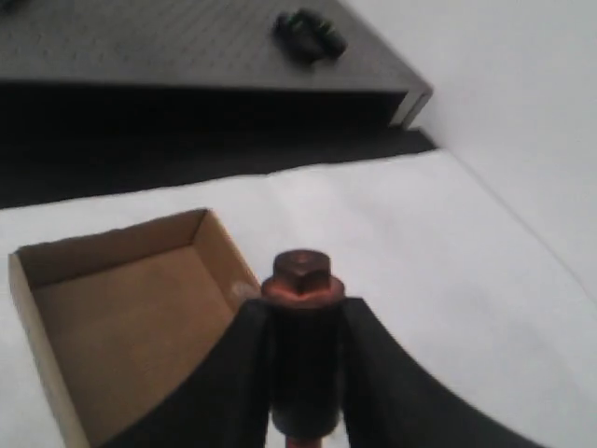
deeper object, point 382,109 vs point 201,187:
Point 382,109
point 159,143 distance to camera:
43.6 cm
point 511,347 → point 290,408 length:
39.1 cm
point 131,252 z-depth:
34.1 cm
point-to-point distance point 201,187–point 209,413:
35.6 cm
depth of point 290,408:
10.7 cm
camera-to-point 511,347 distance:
43.3 cm
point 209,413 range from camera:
6.9 cm
